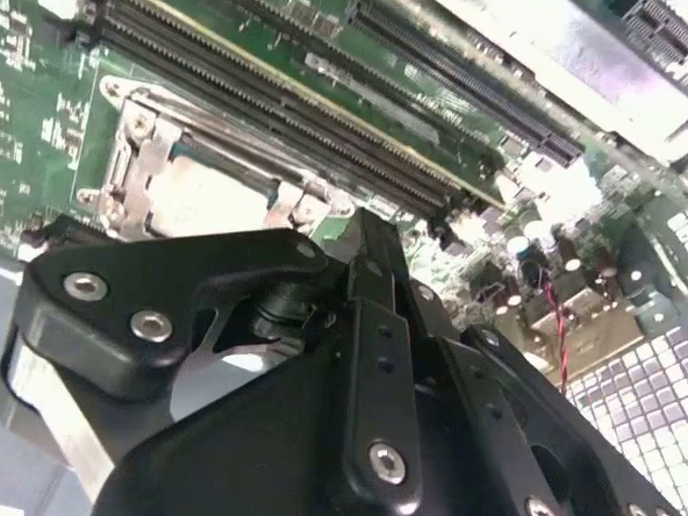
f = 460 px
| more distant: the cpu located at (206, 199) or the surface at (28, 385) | cpu located at (206, 199) |
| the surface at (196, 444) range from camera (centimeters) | 6.0 |
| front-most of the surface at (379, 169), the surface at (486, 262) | surface at (379, 169) |
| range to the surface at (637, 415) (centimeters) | 16.7 |
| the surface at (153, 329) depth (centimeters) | 7.0 |
